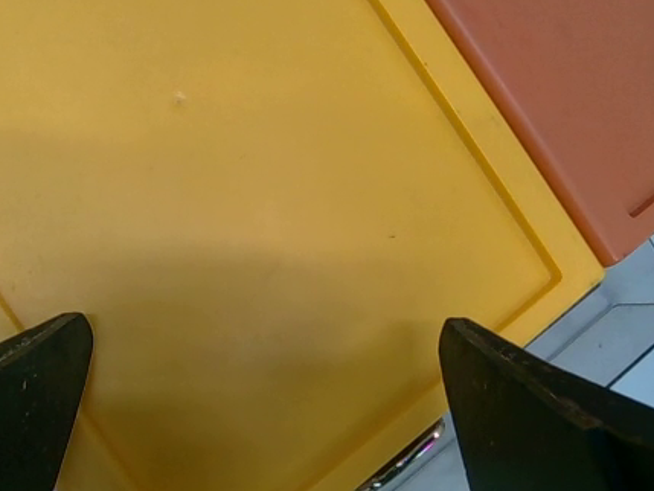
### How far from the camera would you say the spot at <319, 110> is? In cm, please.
The distance from the camera to the spot at <319, 110> is 17.3 cm.

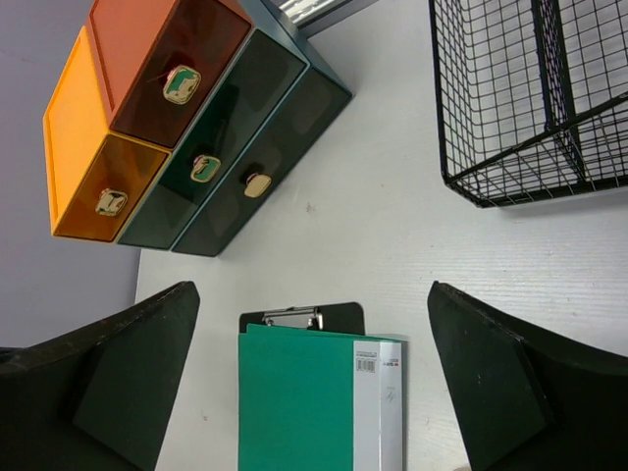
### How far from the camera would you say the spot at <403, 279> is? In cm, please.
The distance from the camera to the spot at <403, 279> is 39.1 cm.

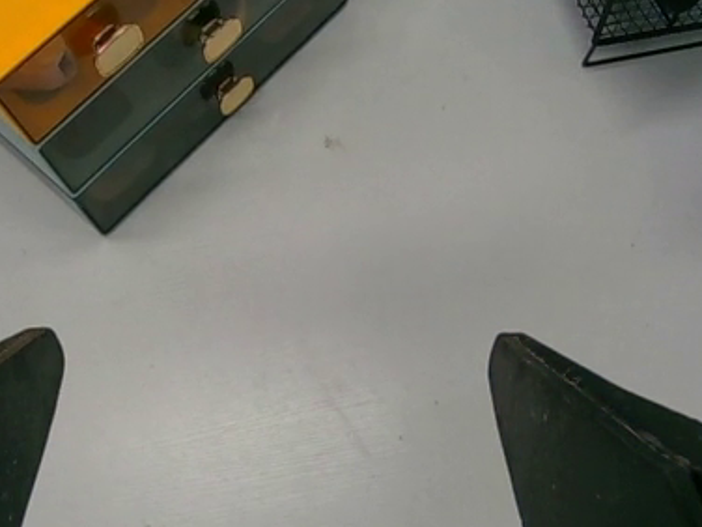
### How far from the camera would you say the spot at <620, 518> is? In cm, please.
The distance from the camera to the spot at <620, 518> is 9.3 cm.

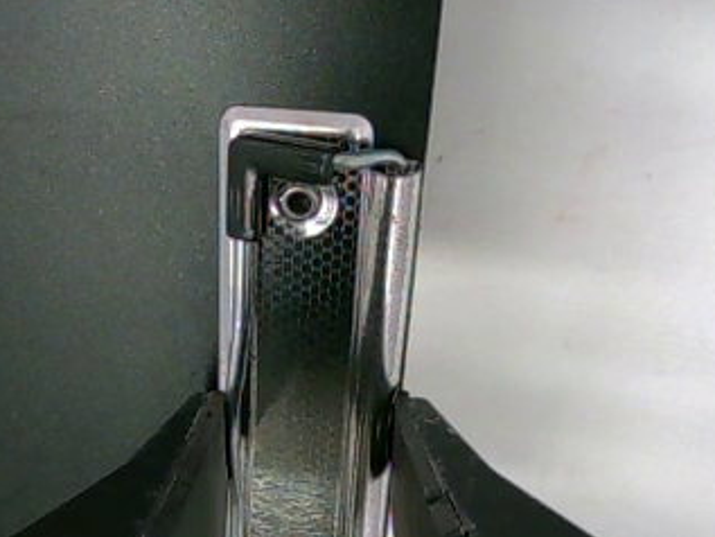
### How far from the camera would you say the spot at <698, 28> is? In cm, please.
The distance from the camera to the spot at <698, 28> is 31.1 cm.

